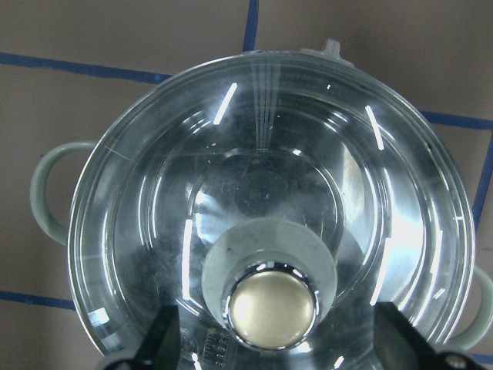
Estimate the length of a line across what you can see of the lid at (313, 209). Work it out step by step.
Physical size ≈ 22.3 cm
Endpoints: (71, 211), (468, 209)
Apparent size = √((468 - 71)² + (211 - 209)²) = 397 px
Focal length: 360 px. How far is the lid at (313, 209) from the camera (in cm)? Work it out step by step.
Distance = focal length × physical size / apparent size = 360 × 22.3 / 397 = 20.2 cm
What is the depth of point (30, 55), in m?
0.32
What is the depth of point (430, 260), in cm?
21.4
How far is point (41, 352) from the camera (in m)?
0.36
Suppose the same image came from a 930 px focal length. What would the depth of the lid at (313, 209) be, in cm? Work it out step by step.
Distance = focal length × physical size / apparent size = 930 × 22.3 / 397 = 52.2 cm
